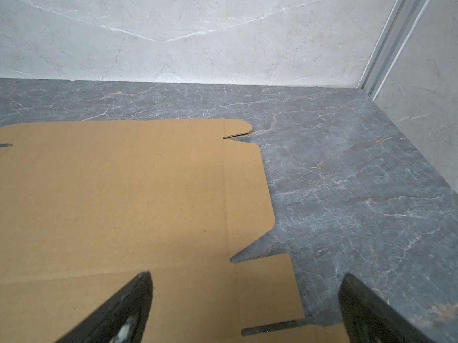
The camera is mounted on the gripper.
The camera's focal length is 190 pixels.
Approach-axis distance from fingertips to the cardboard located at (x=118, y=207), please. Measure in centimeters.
10.0
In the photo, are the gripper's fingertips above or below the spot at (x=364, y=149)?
below
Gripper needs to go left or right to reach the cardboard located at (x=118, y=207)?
left
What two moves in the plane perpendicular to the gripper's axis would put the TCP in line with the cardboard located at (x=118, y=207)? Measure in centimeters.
13.7 to the left, 3.3 down
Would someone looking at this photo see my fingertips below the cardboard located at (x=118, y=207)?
yes
